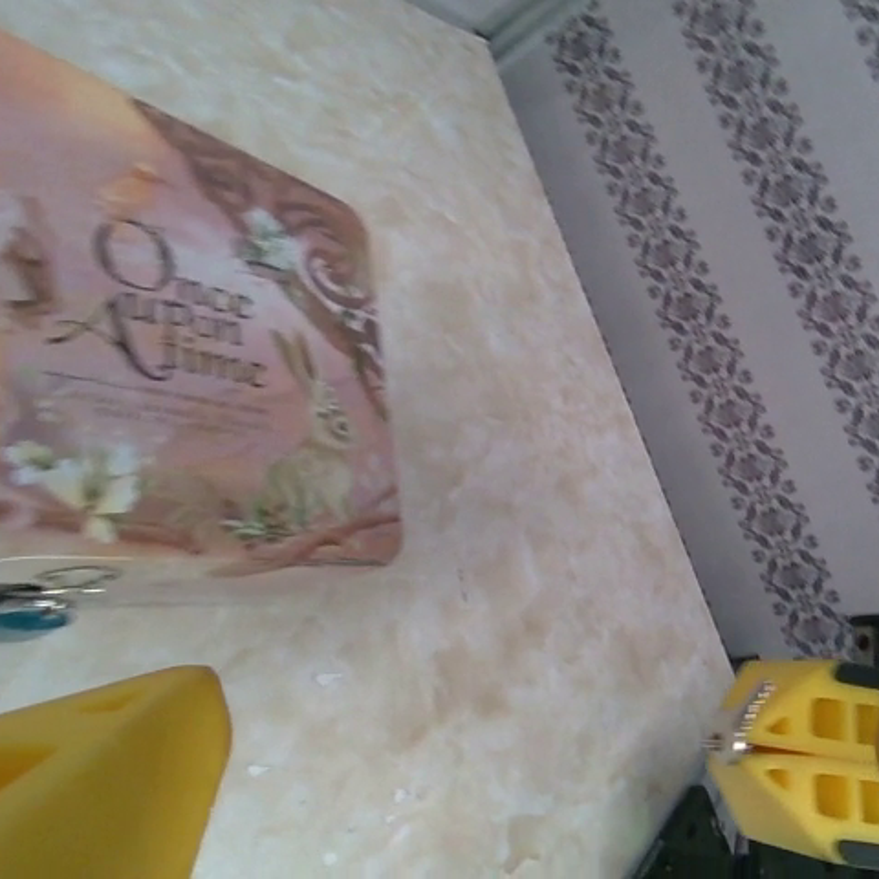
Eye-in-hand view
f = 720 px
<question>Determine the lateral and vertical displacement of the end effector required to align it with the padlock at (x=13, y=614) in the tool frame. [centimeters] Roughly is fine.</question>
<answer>left by 17 centimeters, down by 7 centimeters</answer>
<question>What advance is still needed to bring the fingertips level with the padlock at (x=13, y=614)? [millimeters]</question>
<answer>107 millimeters</answer>
